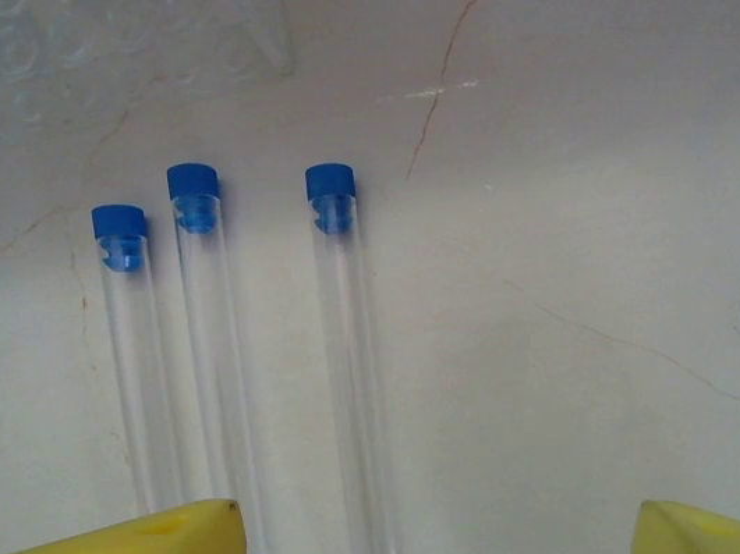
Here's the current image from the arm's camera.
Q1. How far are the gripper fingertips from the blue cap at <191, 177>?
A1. 142 mm.

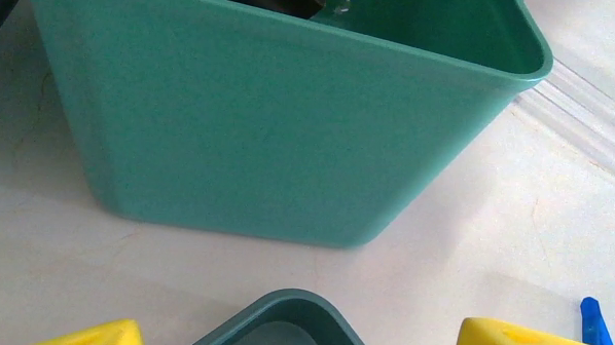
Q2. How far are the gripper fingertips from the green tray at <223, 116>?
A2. 69 mm.

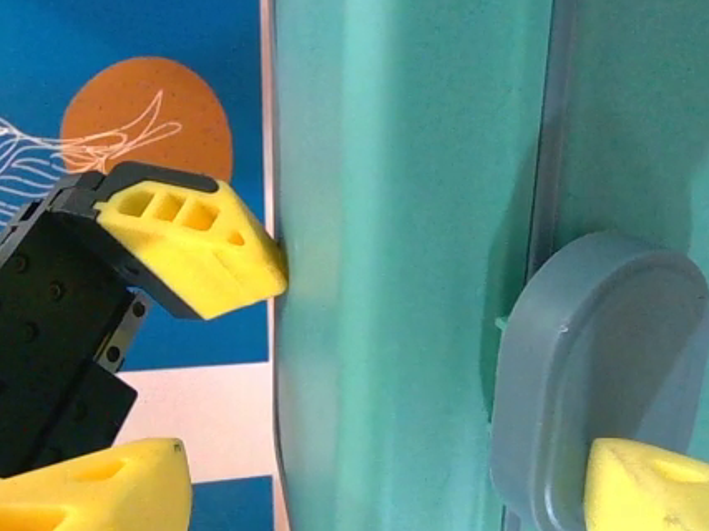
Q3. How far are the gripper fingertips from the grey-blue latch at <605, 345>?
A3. 35 mm.

